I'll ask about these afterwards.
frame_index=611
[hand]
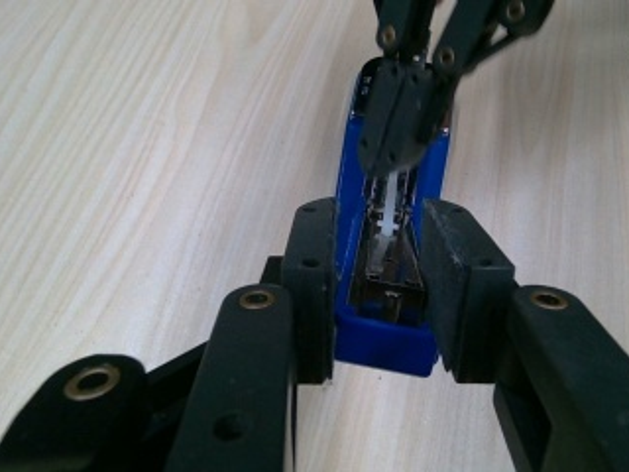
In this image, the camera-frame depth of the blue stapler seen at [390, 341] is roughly 9.5 cm.
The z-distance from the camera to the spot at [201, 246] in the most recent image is 21.8 cm.
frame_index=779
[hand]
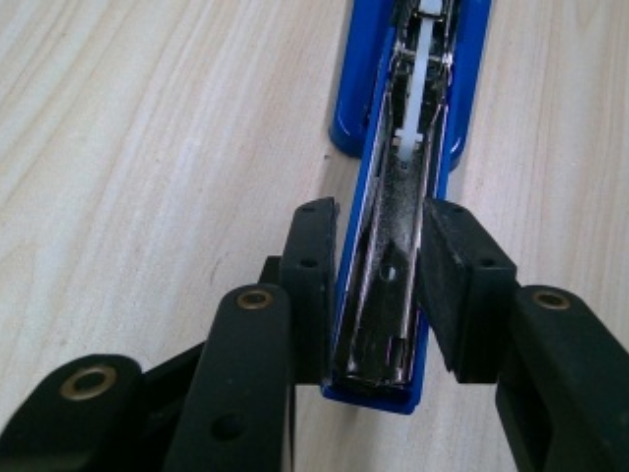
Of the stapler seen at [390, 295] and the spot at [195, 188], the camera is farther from the spot at [195, 188].
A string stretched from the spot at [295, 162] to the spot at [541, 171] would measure 9.4 cm.
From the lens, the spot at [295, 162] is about 15.5 cm away.
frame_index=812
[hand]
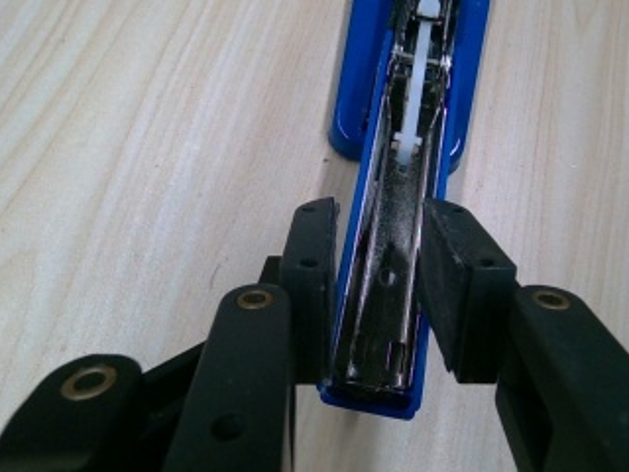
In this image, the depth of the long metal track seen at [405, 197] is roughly 10.5 cm.
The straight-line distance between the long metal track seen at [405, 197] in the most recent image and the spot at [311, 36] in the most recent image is 10.2 cm.
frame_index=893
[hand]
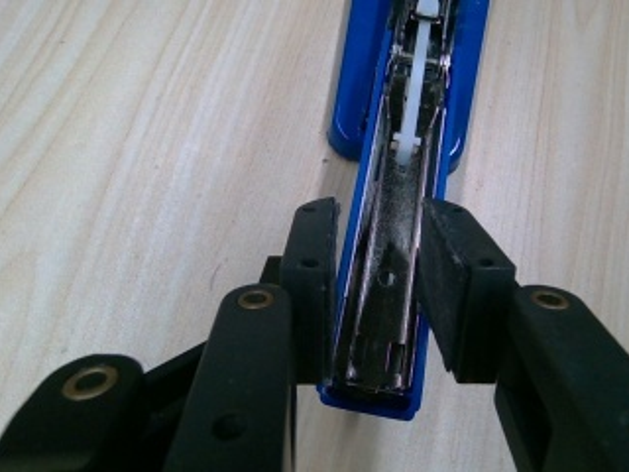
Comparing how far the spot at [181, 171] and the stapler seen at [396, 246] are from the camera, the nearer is the stapler seen at [396, 246].
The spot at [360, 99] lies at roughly 15.2 cm from the camera.
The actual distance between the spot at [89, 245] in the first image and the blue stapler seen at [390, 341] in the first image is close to 18.2 cm.
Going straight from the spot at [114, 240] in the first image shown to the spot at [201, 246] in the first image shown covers 4.4 cm.
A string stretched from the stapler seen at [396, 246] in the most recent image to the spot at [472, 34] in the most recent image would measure 11.1 cm.
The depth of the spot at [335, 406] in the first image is 18.3 cm.
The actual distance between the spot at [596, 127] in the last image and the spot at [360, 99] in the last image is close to 9.8 cm.
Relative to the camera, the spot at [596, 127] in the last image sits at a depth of 16.3 cm.
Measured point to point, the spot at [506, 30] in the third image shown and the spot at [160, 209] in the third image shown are 16.0 cm apart.
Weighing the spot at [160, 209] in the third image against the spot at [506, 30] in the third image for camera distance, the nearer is the spot at [160, 209] in the third image.
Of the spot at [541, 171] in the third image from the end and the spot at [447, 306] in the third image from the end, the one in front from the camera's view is the spot at [447, 306] in the third image from the end.
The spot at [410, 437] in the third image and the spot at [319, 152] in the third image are 10.0 cm apart.
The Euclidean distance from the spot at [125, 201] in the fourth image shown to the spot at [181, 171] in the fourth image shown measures 2.1 cm.
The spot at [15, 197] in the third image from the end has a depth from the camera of 14.9 cm.
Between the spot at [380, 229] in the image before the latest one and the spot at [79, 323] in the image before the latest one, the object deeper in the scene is the spot at [79, 323] in the image before the latest one.
